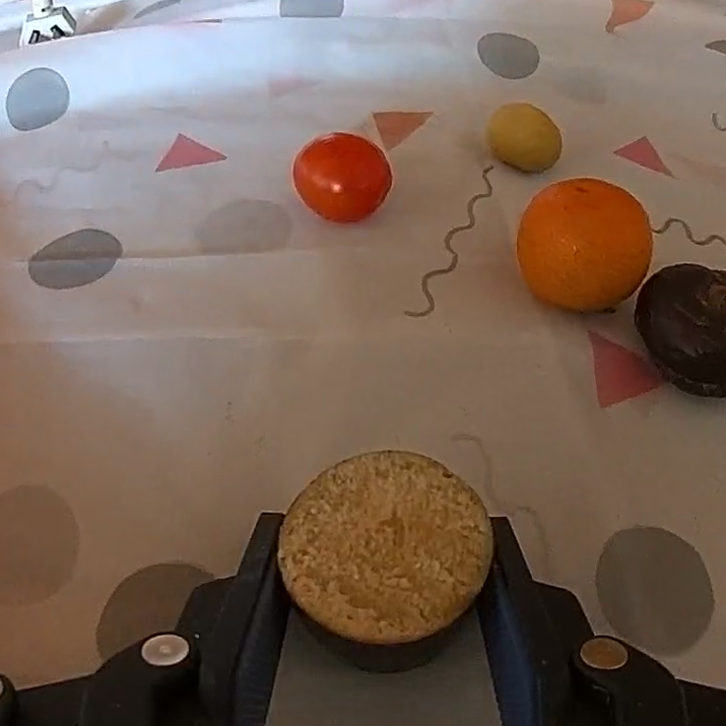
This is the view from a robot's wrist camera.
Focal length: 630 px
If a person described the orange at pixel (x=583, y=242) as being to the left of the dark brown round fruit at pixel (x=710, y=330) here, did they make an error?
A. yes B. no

B. no

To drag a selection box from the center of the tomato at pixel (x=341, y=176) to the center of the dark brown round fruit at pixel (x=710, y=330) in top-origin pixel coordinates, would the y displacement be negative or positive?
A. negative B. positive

B. positive

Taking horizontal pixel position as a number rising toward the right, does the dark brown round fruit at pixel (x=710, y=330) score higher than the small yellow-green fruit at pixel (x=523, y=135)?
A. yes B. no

A. yes

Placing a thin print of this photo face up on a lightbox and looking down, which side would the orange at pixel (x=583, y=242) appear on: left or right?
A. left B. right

B. right

